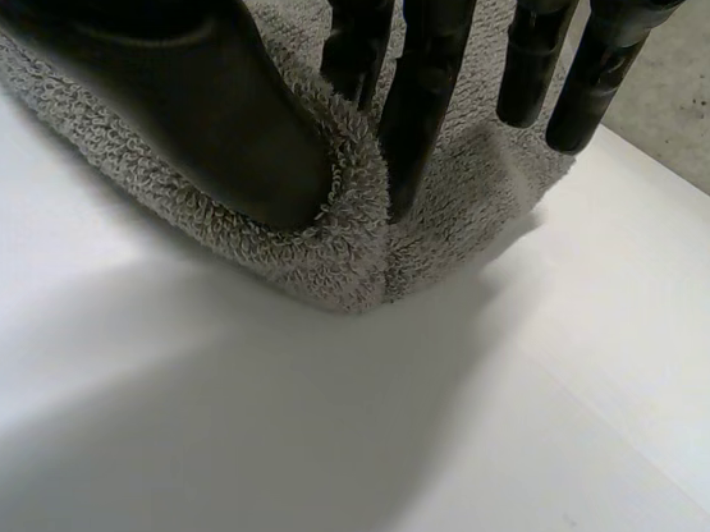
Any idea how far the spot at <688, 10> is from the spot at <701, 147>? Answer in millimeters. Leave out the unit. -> 153
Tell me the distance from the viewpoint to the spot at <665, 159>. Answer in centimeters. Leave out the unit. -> 59
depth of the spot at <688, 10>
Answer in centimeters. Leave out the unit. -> 54
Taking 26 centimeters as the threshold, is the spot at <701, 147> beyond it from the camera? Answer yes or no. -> yes
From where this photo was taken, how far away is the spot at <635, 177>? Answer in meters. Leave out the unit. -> 0.47
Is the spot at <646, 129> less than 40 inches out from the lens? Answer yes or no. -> yes
